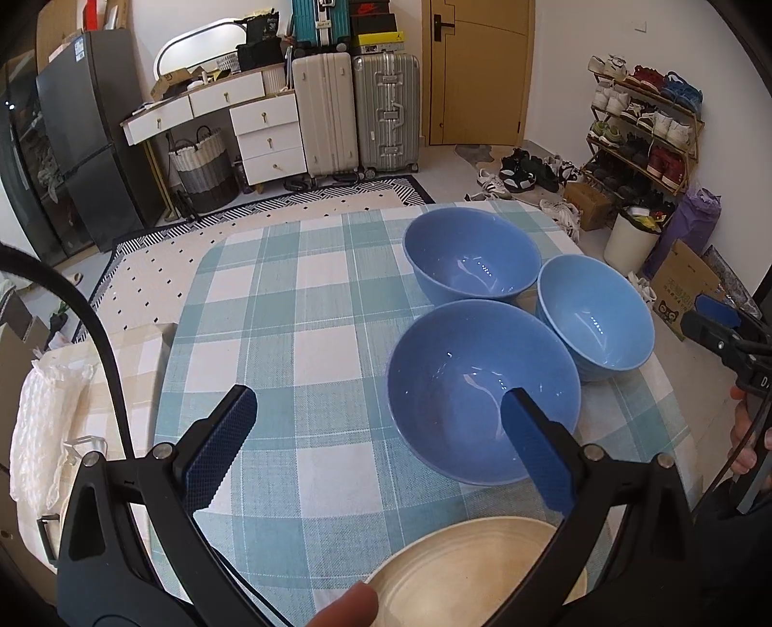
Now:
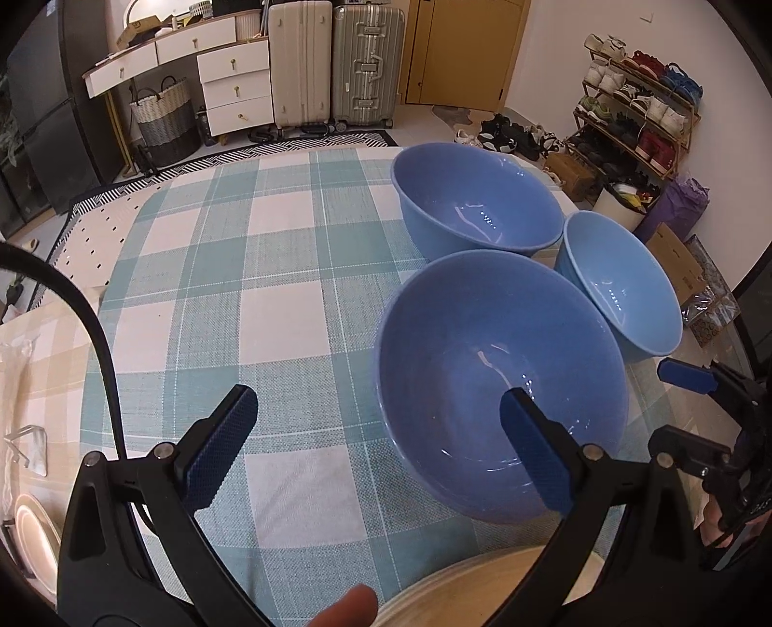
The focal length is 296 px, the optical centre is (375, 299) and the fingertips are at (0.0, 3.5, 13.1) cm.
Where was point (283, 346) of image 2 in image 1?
[327, 373]
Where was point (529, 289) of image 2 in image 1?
[503, 326]
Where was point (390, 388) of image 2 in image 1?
[397, 402]
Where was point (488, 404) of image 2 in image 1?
[475, 413]
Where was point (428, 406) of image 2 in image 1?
[428, 412]
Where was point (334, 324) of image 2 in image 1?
[364, 356]
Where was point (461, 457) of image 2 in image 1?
[457, 450]
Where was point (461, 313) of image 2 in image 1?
[453, 347]
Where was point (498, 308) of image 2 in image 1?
[481, 342]
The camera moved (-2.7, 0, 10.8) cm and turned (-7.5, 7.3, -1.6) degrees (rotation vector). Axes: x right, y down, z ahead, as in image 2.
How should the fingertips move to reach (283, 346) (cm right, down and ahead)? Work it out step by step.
In image 1: (327, 373)
Lens distortion: small
Corrected for the turn = (327, 373) rotated by (7.5, -7.3, 1.6) degrees = (287, 333)
Shift in y = 333 - 346 = -13 px
Pixels from centre = 333 - 299 = 34 px
Depth = (focal length * move down - pixels from centre * move ahead) / shift = (296 * 0 - 34 * 10.8) / (-13) = (0 - 367.2) / (-13) = -367.2 / (-13) = 28.2 cm
Right of the camera ~ -9.1 cm
Down from the camera ~ 4.7 cm
Offset = (right, down, depth) - fingertips = (-9.1, 4.7, 28.2) - (0.0, 3.5, 13.1) = (-9.1, 1.2, 15.1) cm
Between the fingers? no
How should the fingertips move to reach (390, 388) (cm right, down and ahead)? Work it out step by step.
In image 1: (397, 402)
Lens distortion: small
Corrected for the turn = (397, 402) rotated by (7.5, -7.3, 1.6) degrees = (357, 360)
Shift in x = 357 - 390 = -33 px
Pixels from centre = 357 - 375 = -18 px
Depth = (focal length * move right - pixels from centre * move ahead) / shift = (296 * (-2.7) - (-18) * 10.8) / (-33) = (-799.2 - (-194.4)) / (-33) = -604.8 / (-33) = 18.3 cm
Right of the camera ~ 0.9 cm
Down from the camera ~ 5.7 cm
Offset = (right, down, depth) - fingertips = (0.9, 5.7, 18.3) - (0.0, 3.5, 13.1) = (0.9, 2.2, 5.2) cm
Between the fingers? no
